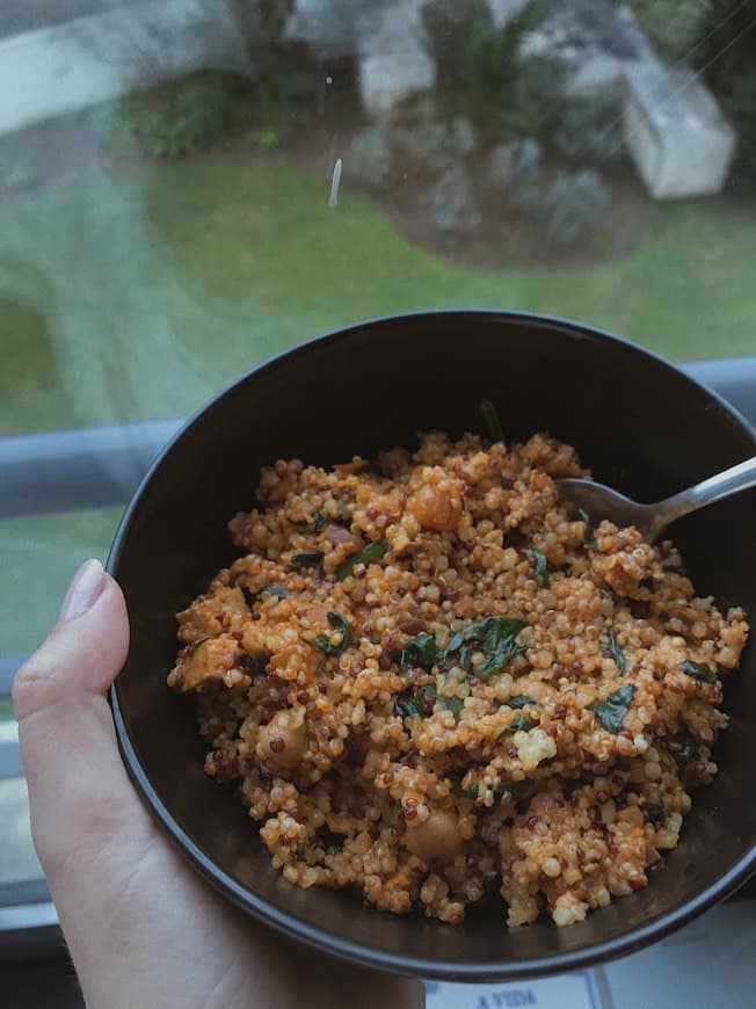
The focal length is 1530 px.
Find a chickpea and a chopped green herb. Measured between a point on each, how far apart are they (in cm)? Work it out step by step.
Chickpea: at (283, 742), depth ~ 31.2 cm
Chopped green herb: at (496, 640), depth ~ 33.1 cm
Difference in the image plane ~ 4.9 cm
Depth difference = 33.1 - 31.2 = 1.9 cm
Distance = sqrt(difference in the image plane**2 + depth difference**2) = sqrt(4.9**2 + 1.9**2) = 5.3 cm
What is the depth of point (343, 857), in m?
0.315
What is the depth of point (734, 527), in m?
0.339
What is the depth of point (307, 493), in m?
0.352
